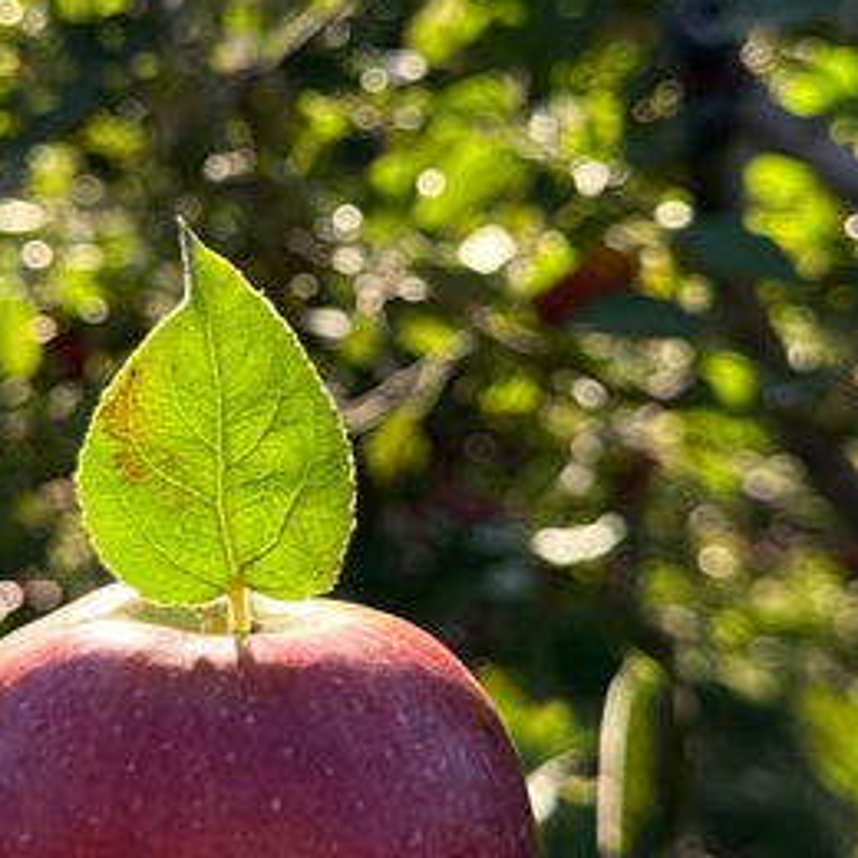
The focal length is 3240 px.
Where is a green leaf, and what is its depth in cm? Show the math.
Location: (219, 453)
Edges: (183, 226), (235, 625)
Span in pixels = √((235 - 183)² + (625 - 226)²) = 402 px
Real span ≈ 4.7 cm
Distance from the camera = focal length · real span / span in pixels = 3240 · 4.7 / 402 = 37.9 cm
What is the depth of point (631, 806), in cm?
51.4
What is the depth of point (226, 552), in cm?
38.8
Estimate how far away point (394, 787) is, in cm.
39.5
